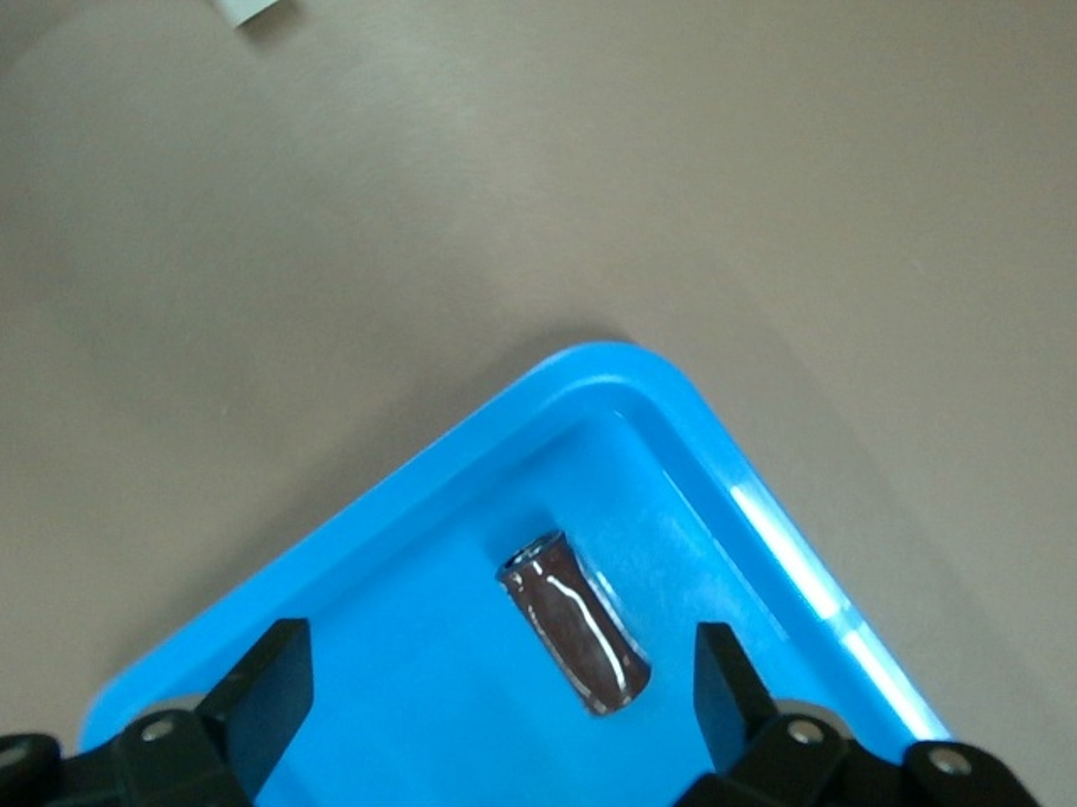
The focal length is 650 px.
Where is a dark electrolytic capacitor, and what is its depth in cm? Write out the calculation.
Location: (572, 621)
Edge pixels: (526, 549), (629, 704)
Apparent size = sqrt((629 - 526)**2 + (704 - 549)**2) = 186 px
Physical size ~ 6.4 cm
Depth = focal length * physical size / apparent size = 650 * 6.4 / 186 = 22.4 cm
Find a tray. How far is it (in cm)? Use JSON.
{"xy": [389, 675], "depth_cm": 25.5}
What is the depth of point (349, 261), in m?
0.25
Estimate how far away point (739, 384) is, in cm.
24.7
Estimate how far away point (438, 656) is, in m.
0.25
